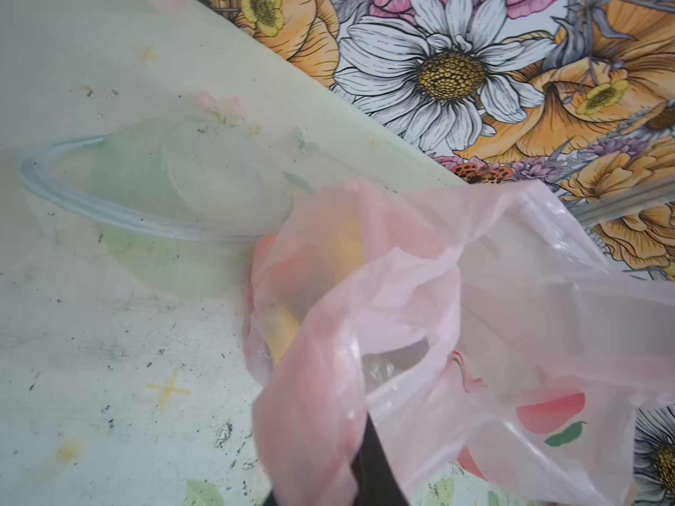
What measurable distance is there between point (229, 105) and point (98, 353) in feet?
0.920

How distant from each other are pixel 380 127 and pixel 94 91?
1.325ft

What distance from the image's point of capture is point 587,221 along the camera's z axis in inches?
29.03

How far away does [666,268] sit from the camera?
613mm

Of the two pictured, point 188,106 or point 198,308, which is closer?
point 198,308

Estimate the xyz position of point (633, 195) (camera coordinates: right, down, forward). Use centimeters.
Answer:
(69.9, -12.8, 66.5)

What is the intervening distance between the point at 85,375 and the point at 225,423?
111 mm

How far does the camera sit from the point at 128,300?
23.7cm

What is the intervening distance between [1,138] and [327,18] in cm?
36.3

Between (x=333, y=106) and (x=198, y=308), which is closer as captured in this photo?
(x=198, y=308)

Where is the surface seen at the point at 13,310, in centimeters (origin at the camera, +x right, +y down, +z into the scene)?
(-22.7, 3.7, 19.9)

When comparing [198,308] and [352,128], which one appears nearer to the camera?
[198,308]

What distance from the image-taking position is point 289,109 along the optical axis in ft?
1.321

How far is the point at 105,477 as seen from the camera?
0.202 meters

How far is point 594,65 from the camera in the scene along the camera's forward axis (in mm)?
413

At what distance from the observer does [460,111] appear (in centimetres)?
49.6

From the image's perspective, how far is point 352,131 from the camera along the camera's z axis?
46.8cm
